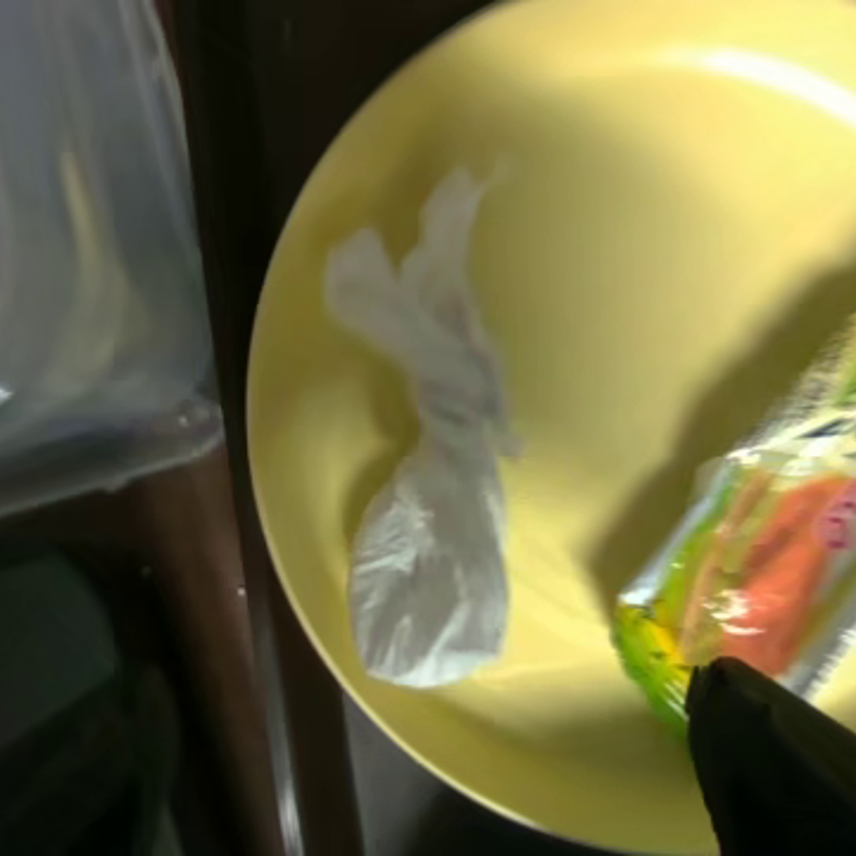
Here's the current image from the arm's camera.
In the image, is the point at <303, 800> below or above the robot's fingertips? below
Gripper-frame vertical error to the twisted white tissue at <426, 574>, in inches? 0.8 down
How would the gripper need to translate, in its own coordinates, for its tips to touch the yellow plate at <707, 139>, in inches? 2.6 to the right, 2.1 up and 4.6 forward
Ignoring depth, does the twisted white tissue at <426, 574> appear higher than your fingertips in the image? yes
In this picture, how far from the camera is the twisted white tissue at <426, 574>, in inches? 6.0
